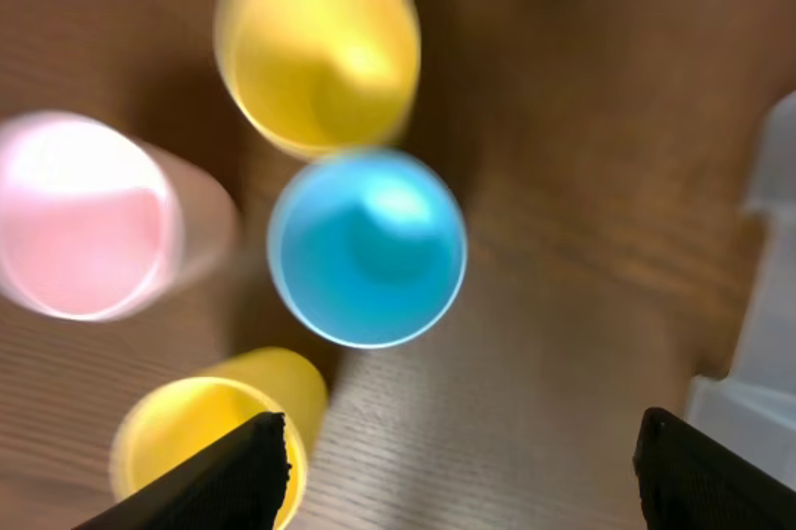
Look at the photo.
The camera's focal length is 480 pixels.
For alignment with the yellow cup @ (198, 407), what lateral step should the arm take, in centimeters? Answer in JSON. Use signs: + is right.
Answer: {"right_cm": -12.1}
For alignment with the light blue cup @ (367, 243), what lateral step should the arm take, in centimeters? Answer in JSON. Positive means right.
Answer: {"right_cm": -4.6}
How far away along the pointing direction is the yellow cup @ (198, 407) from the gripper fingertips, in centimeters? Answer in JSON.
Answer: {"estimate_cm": 10.4}
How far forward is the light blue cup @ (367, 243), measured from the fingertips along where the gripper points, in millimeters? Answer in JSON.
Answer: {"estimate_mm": 175}
